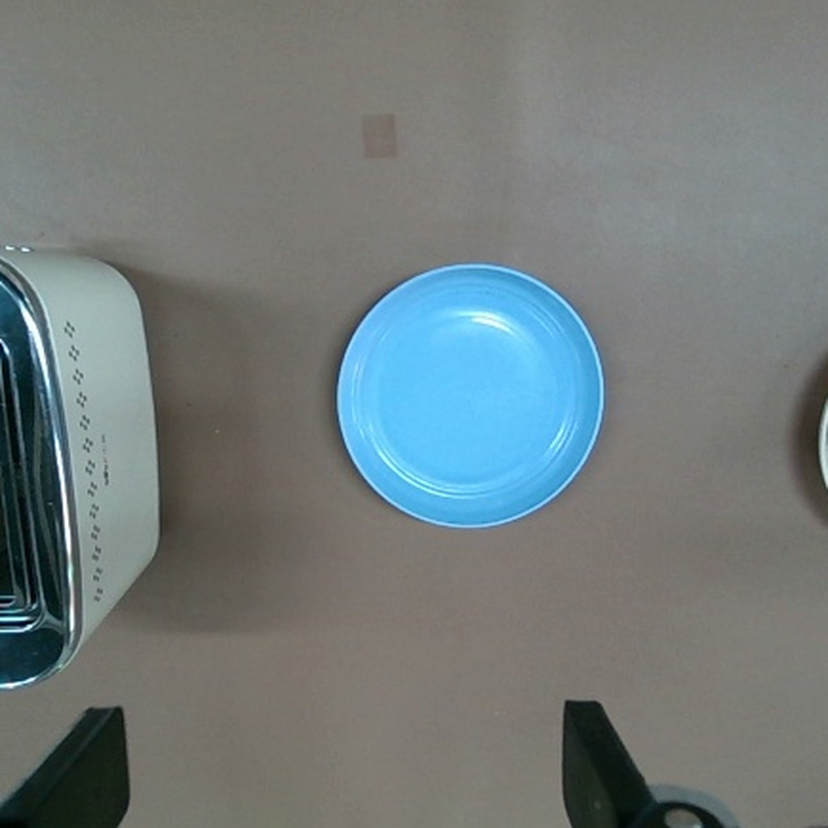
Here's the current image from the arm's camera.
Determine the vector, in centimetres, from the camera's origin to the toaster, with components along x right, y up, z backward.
(-20.1, 4.4, -37.8)

